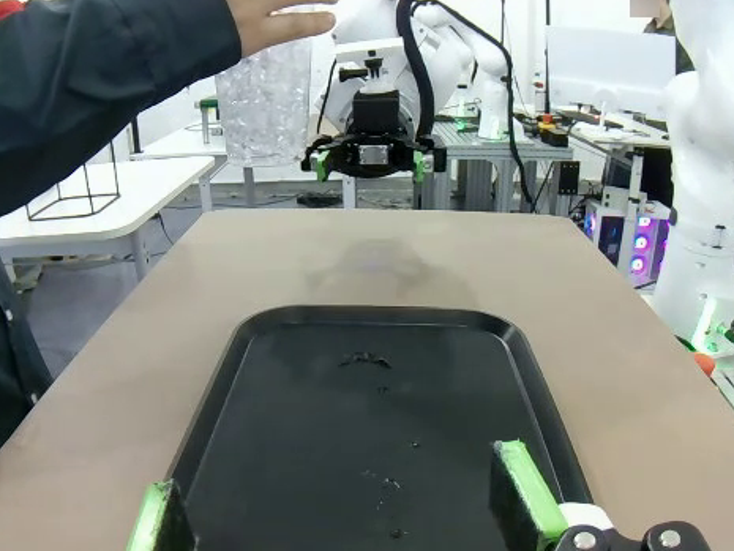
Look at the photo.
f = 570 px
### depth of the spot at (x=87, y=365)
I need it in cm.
I'd estimate 47.3cm.

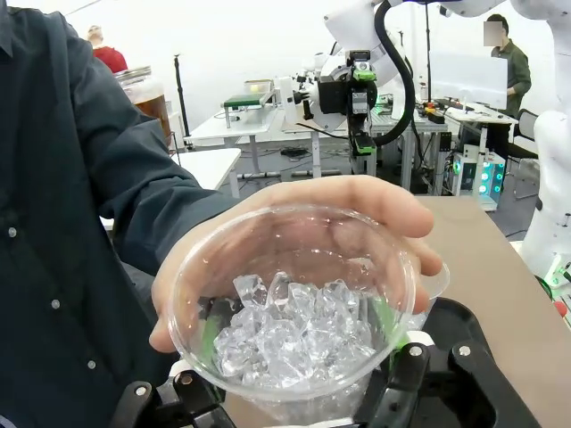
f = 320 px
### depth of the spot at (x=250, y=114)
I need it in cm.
I'd estimate 248.6cm.

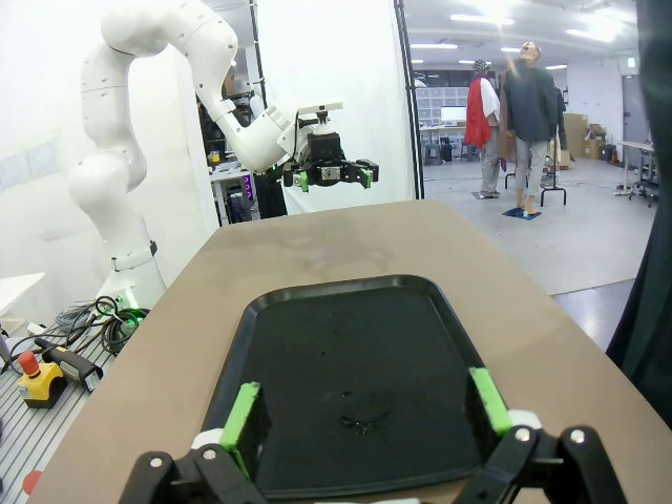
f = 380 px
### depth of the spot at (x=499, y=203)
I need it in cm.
I'd estimate 403.5cm.

